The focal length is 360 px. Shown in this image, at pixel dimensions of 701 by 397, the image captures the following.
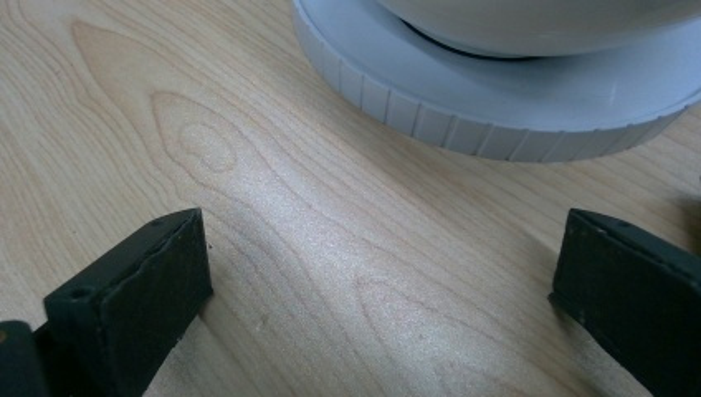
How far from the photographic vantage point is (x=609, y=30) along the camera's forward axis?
0.251 ft

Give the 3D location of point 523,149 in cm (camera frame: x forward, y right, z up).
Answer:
(10.8, 5.2, 1.5)

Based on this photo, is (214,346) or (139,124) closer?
(214,346)

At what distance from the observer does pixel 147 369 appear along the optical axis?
6.5 cm

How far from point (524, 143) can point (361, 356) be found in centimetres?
7.6

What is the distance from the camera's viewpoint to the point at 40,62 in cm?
13.4

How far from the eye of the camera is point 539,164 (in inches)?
4.42

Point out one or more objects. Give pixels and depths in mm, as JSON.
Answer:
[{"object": "white stand", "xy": [496, 100], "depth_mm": 107}]

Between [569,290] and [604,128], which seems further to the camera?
[604,128]

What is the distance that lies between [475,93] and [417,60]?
0.02 m

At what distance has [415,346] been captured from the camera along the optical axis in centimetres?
8.8

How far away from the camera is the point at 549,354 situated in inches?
3.44

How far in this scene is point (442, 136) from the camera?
0.11m

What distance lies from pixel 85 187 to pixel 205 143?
1.50 inches

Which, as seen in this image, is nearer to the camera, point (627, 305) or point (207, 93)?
point (627, 305)

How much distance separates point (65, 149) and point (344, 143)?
0.09 metres

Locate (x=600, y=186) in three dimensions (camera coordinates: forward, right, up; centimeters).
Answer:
(10.9, 7.7, 0.4)

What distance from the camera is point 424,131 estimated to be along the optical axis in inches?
4.44
